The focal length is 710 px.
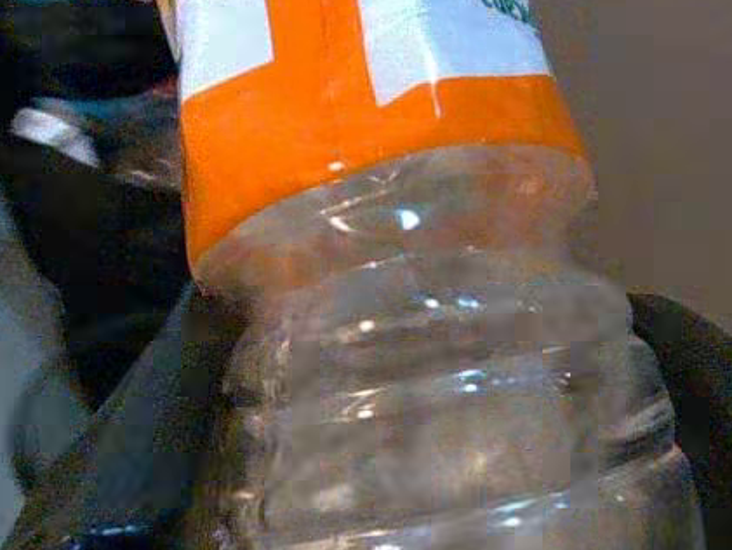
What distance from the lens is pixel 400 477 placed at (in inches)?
2.71

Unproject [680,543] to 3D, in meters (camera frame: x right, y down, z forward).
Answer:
(0.032, 0.027, 0.071)

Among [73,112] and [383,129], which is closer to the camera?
[383,129]

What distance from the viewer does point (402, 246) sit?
7.4 centimetres

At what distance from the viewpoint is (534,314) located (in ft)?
0.244

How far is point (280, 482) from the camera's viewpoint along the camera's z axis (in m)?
0.072

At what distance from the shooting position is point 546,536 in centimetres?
6.7

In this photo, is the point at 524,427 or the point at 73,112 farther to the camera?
the point at 73,112

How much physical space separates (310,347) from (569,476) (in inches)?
1.13

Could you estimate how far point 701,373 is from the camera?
2.92 inches

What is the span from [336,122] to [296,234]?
0.012 metres

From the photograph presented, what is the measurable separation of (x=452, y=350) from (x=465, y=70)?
1.16 inches

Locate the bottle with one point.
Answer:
(393, 188)

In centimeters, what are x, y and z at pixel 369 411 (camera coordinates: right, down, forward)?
(0.0, 1.4, 7.1)

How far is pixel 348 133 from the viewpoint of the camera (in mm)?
72

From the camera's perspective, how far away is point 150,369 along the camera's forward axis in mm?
75
